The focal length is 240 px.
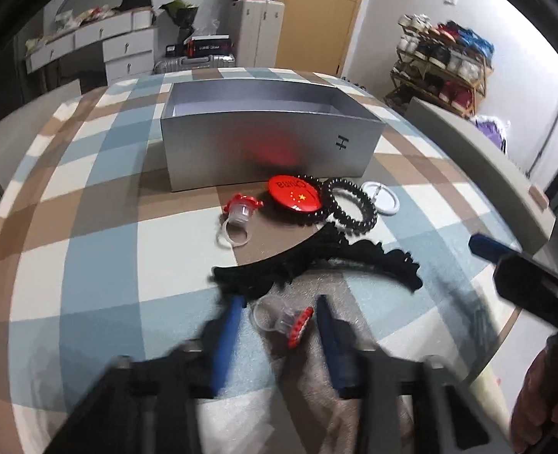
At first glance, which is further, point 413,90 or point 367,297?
point 413,90

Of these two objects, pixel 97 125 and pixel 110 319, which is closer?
pixel 110 319

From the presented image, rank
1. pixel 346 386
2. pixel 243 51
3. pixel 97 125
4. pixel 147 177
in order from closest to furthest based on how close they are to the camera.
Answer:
pixel 346 386 < pixel 147 177 < pixel 97 125 < pixel 243 51

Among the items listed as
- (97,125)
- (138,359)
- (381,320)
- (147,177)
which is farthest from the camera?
(97,125)

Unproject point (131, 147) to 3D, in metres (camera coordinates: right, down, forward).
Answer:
(-0.161, -0.091, 0.214)

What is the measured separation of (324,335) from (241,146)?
13.6 centimetres

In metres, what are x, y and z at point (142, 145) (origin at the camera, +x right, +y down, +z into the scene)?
(-0.147, -0.092, 0.217)

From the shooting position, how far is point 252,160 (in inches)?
7.03

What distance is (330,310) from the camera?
0.103 meters

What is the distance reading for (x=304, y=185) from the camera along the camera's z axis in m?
0.186

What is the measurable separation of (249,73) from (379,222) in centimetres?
46.6

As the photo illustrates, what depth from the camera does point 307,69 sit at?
196.6cm

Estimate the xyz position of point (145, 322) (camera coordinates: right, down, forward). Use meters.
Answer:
(-0.074, 0.052, 0.108)

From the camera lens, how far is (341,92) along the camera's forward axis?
231mm

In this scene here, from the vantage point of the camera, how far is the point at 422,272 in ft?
0.532

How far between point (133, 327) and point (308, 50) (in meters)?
2.462

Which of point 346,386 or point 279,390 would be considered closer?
point 346,386

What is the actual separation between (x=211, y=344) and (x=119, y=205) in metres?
0.145

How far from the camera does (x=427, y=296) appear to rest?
14.8 cm

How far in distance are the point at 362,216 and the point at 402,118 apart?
0.385 meters

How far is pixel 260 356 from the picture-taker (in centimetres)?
10.9

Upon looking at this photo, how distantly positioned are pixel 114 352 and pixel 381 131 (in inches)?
10.12

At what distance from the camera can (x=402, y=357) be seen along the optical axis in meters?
0.116
